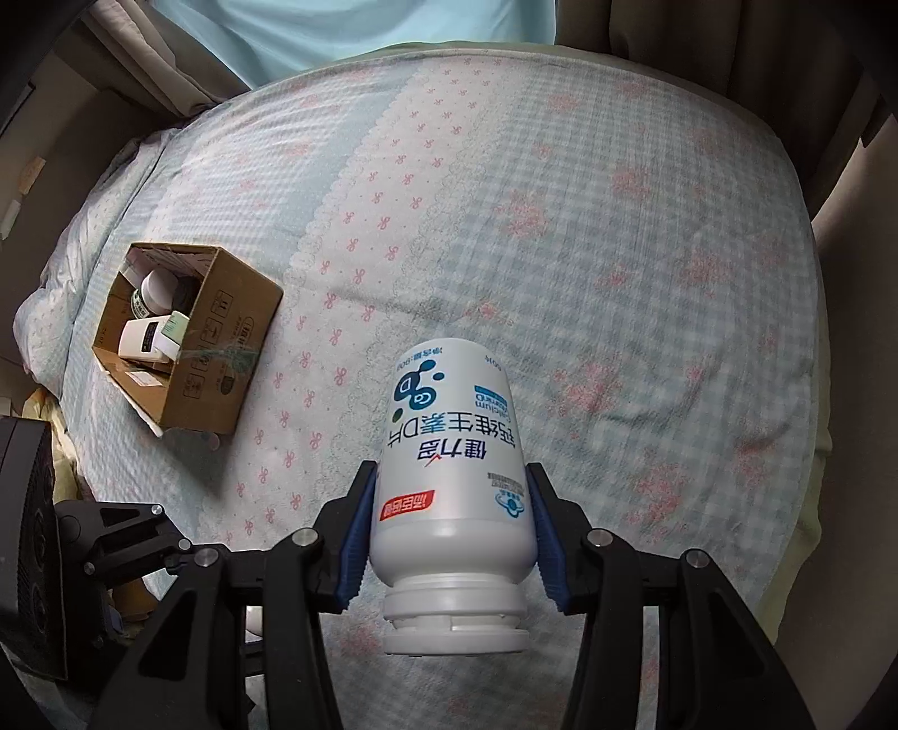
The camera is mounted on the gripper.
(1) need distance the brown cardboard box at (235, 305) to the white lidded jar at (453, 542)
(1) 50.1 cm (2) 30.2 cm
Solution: 2
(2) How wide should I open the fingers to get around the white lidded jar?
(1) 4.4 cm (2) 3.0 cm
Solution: 1
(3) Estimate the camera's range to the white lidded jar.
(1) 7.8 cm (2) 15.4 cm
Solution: 1
